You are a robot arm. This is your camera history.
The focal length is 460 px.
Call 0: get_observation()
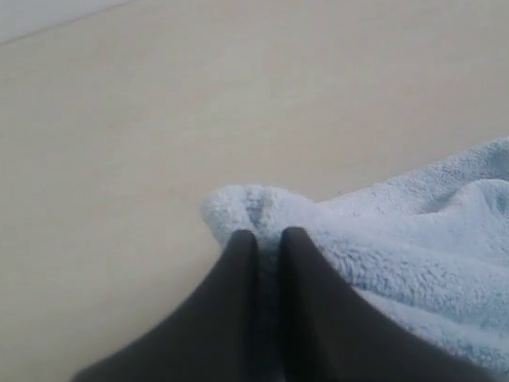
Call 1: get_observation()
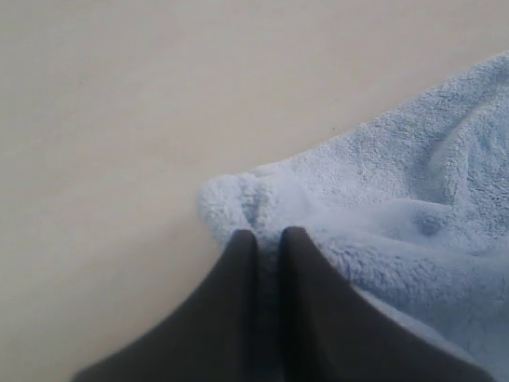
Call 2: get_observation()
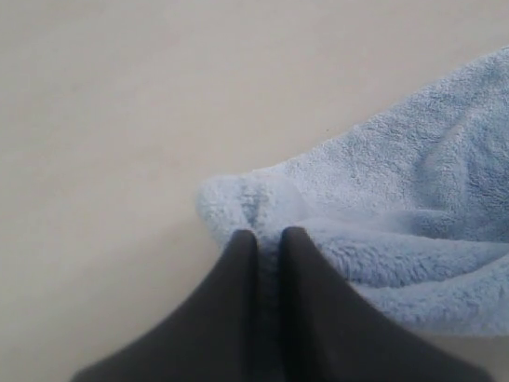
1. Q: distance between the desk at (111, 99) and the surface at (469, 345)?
36.8 centimetres.
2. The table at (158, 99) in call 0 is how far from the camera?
52.1 centimetres.
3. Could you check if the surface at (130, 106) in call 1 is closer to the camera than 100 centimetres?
Yes.
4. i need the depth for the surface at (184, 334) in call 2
7.0 centimetres.
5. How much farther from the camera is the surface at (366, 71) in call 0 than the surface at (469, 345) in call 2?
19.8 centimetres.
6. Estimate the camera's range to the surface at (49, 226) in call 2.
41.1 centimetres.
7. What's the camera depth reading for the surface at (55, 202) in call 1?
41.7 centimetres.
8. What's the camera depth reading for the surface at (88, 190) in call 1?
41.3 centimetres.
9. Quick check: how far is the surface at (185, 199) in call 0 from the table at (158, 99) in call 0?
13.9 centimetres.
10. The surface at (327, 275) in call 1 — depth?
9.2 centimetres.
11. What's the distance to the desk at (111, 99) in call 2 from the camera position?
45.2 centimetres.
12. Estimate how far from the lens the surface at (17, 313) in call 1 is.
38.3 centimetres.
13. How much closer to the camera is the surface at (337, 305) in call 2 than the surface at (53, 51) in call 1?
41.6 centimetres.
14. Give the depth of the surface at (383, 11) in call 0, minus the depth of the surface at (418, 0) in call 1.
11.1 centimetres.
